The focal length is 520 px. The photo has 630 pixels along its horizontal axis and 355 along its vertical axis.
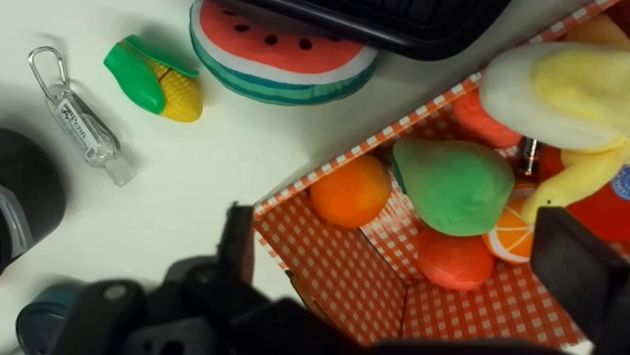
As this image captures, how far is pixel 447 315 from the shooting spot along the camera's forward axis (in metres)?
0.39

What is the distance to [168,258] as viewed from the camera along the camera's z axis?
48.5 cm

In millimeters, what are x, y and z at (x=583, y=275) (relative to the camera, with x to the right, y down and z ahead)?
(68, 25, 136)

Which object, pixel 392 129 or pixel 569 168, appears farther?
pixel 392 129

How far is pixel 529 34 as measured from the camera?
13.41 inches

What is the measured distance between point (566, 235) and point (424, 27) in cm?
22.2

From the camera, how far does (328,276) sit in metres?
0.36

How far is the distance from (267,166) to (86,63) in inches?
6.61

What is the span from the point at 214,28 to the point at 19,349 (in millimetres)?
443

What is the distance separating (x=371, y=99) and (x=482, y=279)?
15.0 centimetres

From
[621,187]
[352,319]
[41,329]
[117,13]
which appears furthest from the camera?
[41,329]

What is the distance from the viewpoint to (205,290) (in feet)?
0.36

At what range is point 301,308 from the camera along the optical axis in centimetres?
9.8

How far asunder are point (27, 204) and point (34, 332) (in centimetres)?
18.4

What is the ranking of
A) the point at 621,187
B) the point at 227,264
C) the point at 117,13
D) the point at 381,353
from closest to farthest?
the point at 381,353, the point at 227,264, the point at 621,187, the point at 117,13

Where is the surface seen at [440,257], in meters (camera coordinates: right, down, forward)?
(0.087, 0.055, 0.370)

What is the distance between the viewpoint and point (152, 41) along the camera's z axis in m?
0.39

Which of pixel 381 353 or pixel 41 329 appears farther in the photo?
pixel 41 329

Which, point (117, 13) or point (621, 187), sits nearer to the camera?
point (621, 187)

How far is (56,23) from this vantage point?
15.55 inches

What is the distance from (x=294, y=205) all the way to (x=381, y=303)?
0.10m

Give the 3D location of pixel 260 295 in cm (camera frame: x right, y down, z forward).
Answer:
(-1.1, 2.5, 10.9)

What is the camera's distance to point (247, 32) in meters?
0.33
